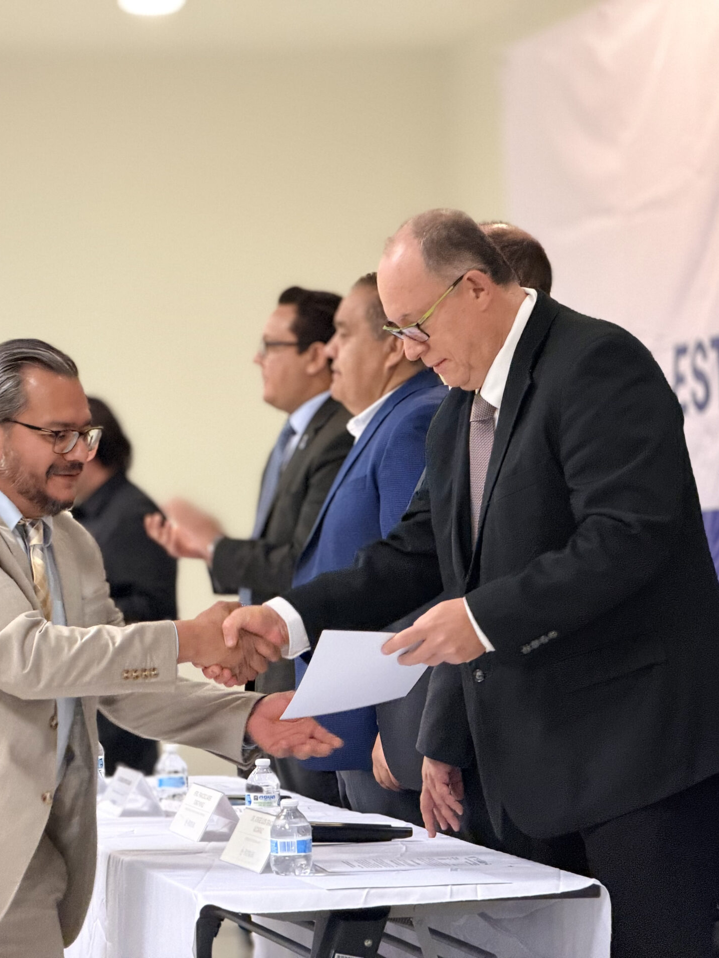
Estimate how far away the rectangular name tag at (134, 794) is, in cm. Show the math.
Edges: (98, 809), (162, 810)
Actual span ≈ 12.6 cm
Span in pixels = √((162 - 98)² + (810 - 809)²) = 64 px
Focal length ≈ 3680 px
Depth = focal length × actual span / span in pixels = 3680 × 12.6 / 64 = 724.5 cm
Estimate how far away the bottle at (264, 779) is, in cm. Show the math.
Edges: (262, 757), (262, 808)
Actual span ≈ 9.4 cm
Span in pixels = 808 - 757 = 51 px
Depth = focal length × actual span / span in pixels = 3680 × 9.4 / 51 = 678.3 cm
